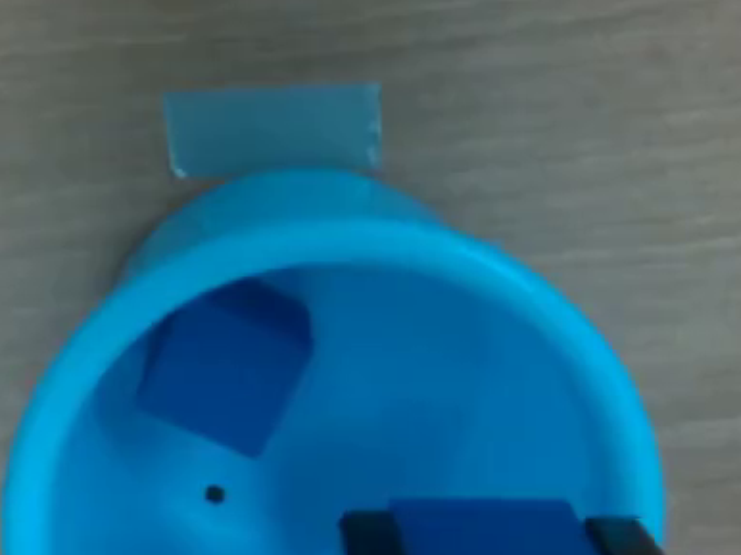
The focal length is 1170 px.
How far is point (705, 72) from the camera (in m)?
0.24
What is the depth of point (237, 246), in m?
0.17
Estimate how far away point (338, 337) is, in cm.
24.4
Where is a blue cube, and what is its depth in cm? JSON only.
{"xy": [227, 358], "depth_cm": 21.5}
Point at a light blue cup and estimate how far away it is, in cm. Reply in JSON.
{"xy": [457, 381], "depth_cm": 24.3}
